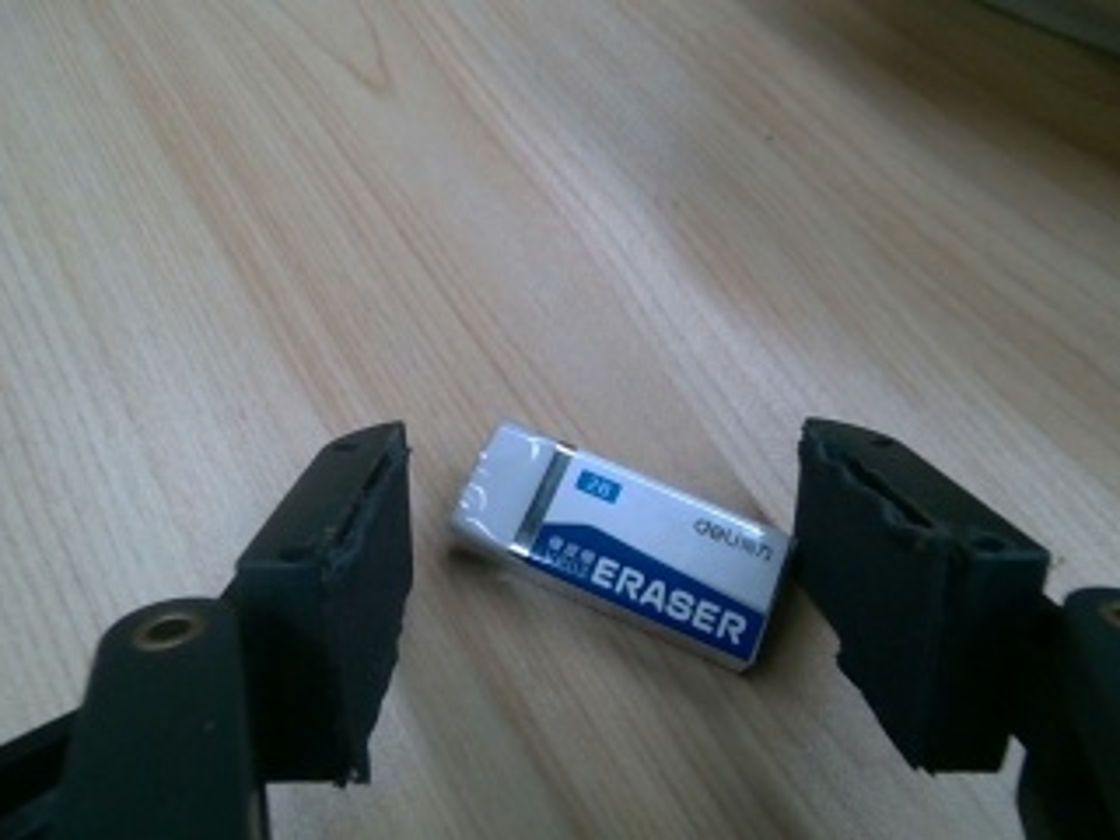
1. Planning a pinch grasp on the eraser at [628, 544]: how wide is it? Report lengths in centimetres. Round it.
2 centimetres
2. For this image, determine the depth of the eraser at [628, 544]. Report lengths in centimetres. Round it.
10 centimetres
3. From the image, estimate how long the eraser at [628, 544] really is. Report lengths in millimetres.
43 millimetres
